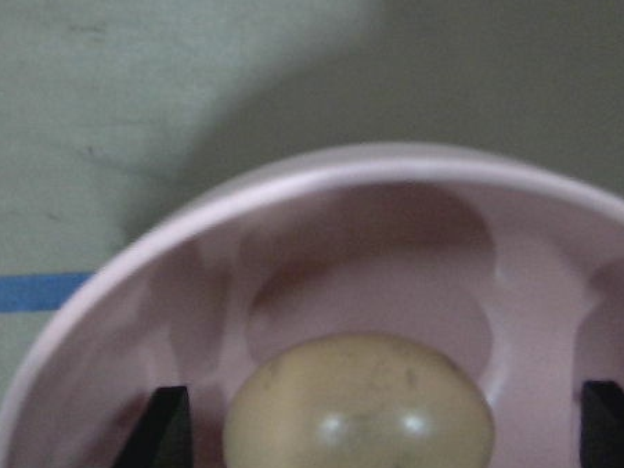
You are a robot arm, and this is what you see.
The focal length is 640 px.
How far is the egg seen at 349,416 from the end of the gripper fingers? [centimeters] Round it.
4 cm
